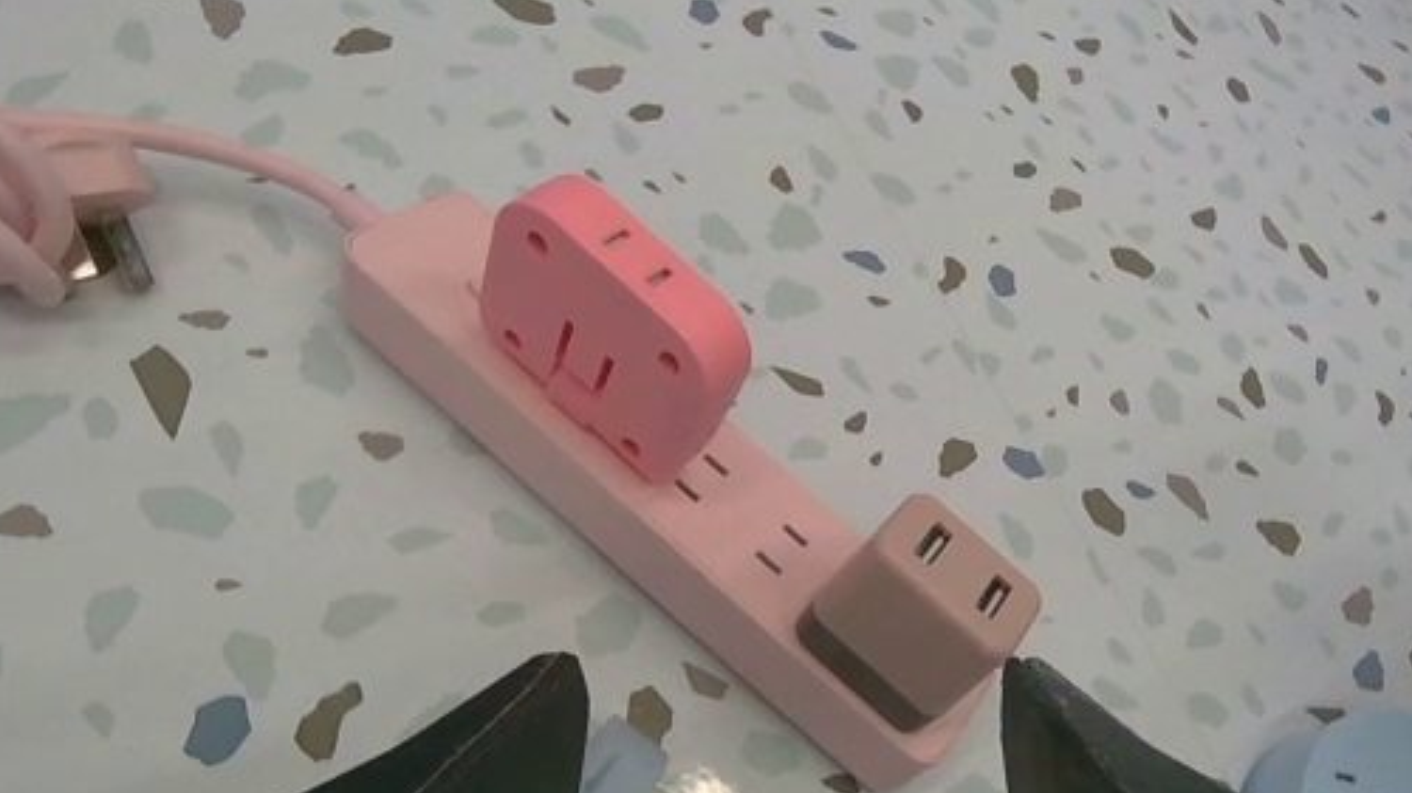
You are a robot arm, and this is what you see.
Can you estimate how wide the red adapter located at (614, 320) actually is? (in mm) About 68 millimeters.
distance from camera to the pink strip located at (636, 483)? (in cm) About 27.5 centimeters.
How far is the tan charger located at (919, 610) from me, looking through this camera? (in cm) About 24.3 centimeters.
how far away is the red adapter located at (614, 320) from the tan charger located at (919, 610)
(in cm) About 9.3 centimeters.
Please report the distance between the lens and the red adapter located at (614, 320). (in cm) About 24.2 centimeters.
